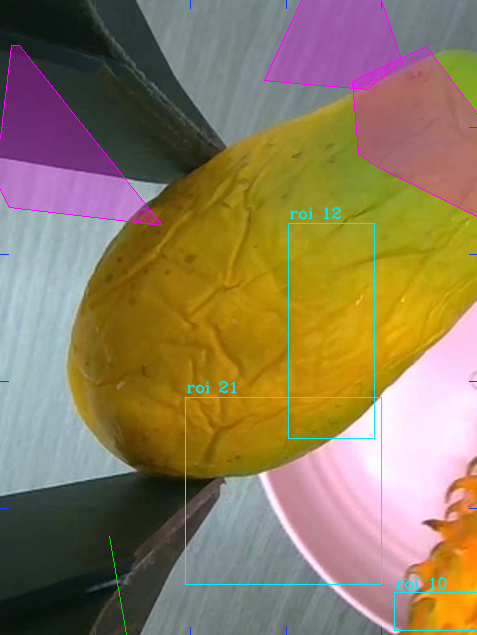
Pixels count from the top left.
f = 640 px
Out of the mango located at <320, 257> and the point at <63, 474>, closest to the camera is the mango located at <320, 257>.
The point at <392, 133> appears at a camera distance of 10.9 centimetres.
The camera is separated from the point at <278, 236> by 11.0 centimetres.
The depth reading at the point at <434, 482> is 23.2 centimetres.
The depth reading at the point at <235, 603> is 27.2 centimetres.
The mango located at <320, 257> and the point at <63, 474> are 21.8 centimetres apart.
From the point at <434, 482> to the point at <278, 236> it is 15.9 centimetres.
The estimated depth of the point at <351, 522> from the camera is 23.5 centimetres.
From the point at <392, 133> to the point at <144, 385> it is 6.3 centimetres.
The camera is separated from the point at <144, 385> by 11.9 centimetres.
